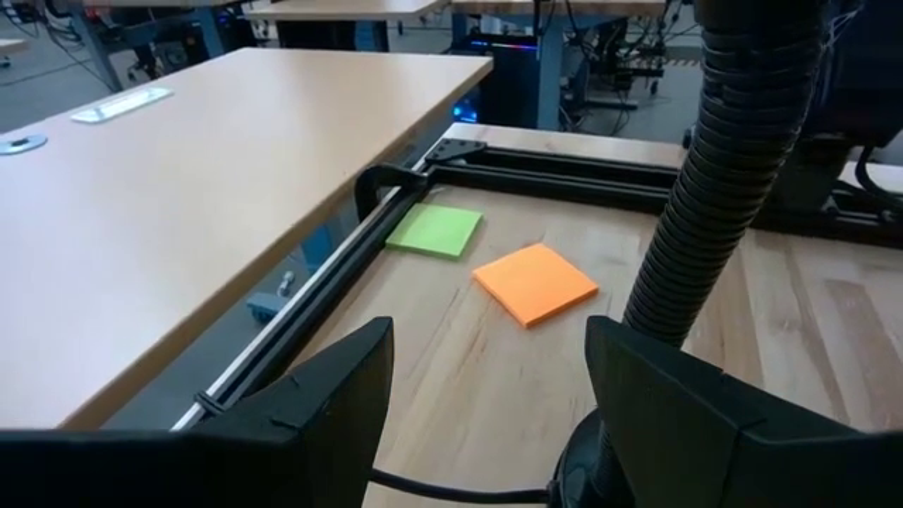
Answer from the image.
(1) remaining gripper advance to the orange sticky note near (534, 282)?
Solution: Close to 0.255 metres.
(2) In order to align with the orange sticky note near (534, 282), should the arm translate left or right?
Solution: The answer is right.
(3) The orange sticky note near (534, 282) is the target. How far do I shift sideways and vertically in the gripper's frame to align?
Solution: Shift 0.055 metres right and 0.095 metres down.
